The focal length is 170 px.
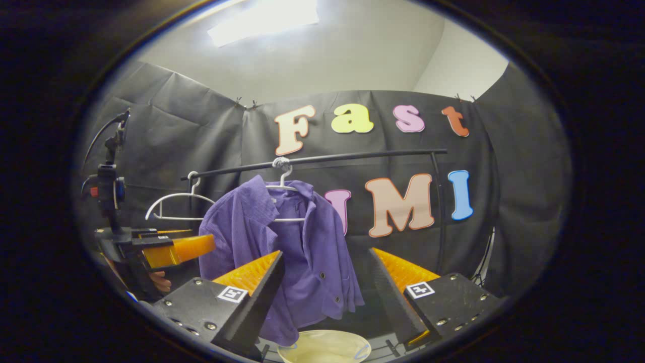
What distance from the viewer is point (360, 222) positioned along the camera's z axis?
0.728 metres

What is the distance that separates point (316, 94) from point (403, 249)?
122.3cm

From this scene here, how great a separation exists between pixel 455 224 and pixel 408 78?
1979mm

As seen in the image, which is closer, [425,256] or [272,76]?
[425,256]

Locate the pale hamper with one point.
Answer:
(324, 347)

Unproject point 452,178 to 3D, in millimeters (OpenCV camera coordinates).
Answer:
(688, -43, 655)

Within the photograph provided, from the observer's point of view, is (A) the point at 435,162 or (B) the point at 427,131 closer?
(A) the point at 435,162

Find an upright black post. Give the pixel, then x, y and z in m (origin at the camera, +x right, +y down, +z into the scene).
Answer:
(441, 208), at (0.337, 0.075, 0.364)

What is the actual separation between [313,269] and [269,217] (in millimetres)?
208

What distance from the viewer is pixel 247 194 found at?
0.359 metres

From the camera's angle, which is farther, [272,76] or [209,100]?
[272,76]

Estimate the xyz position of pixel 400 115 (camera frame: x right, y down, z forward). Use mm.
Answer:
(473, -491, 817)

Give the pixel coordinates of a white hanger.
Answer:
[283, 187]

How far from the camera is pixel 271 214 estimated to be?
1.217 feet

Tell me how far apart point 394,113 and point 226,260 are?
1.106 m

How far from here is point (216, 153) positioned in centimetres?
73.3

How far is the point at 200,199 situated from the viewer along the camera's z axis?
0.650 metres

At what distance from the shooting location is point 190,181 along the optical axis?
0.453 metres

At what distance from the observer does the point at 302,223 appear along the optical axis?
440mm

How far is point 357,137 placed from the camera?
2.696 ft
